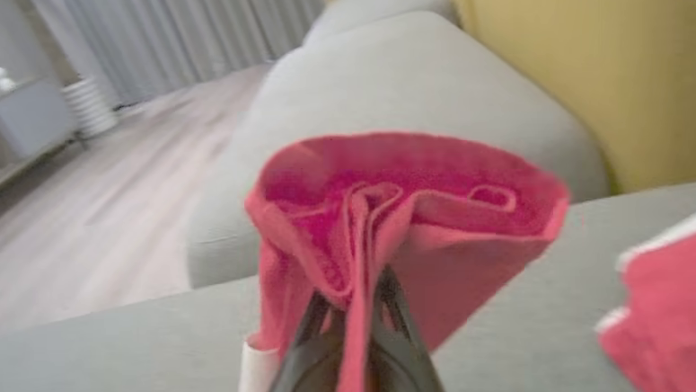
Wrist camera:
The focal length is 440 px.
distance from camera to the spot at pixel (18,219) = 2073 mm.
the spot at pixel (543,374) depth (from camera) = 217 mm.
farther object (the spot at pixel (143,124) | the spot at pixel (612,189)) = The spot at pixel (143,124).
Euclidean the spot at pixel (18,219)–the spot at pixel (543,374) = 2484 mm.
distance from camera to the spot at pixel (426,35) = 1054 mm.
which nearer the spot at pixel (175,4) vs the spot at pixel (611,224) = The spot at pixel (611,224).
